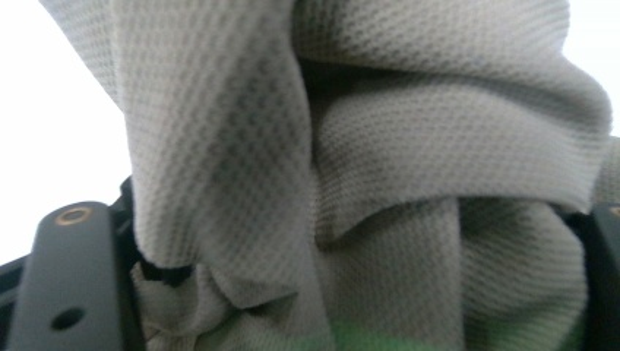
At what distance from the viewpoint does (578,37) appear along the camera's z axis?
12.1cm

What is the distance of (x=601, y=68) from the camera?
120 millimetres

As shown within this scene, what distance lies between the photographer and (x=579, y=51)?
0.395 feet
